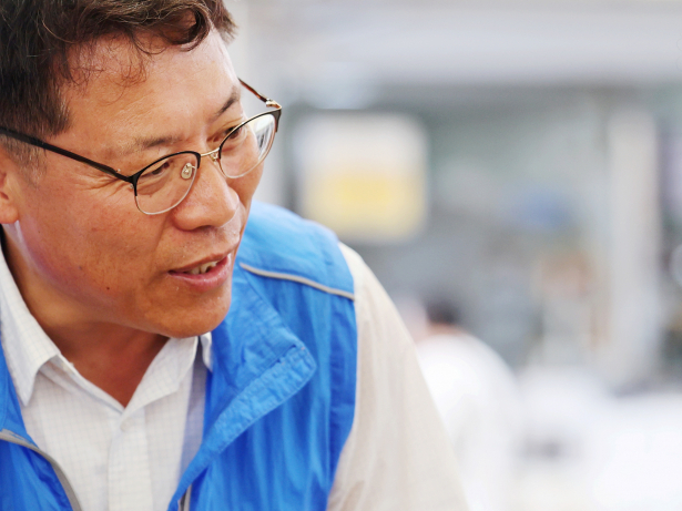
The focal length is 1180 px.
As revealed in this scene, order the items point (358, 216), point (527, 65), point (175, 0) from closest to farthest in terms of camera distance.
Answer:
point (175, 0) → point (527, 65) → point (358, 216)

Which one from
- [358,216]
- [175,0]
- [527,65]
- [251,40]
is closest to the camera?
[175,0]

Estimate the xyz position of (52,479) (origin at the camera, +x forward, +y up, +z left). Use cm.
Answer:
(132, -25, 31)

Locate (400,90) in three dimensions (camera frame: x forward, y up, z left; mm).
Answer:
(6332, 869, -320)

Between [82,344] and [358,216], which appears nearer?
[82,344]

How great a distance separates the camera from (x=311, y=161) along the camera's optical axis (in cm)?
634

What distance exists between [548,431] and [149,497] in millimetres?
4372

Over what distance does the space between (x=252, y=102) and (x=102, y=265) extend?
1.26 m

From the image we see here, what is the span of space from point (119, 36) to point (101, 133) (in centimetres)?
10

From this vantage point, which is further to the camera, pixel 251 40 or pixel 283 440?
pixel 251 40

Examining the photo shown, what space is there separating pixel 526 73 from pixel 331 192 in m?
1.33

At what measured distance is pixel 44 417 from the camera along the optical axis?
140 cm

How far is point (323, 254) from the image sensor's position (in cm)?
151

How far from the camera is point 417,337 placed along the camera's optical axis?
202 inches

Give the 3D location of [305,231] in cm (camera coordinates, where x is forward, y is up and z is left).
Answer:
(154, 3, 4)

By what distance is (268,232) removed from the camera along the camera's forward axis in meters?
1.52

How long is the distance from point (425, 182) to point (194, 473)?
5582mm

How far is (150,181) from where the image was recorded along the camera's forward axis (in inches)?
50.5

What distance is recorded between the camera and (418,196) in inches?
263

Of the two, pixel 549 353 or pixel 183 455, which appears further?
pixel 549 353

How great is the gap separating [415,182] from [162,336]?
5046 millimetres

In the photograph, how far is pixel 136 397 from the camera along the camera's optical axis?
4.61ft

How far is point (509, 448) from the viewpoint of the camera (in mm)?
4888
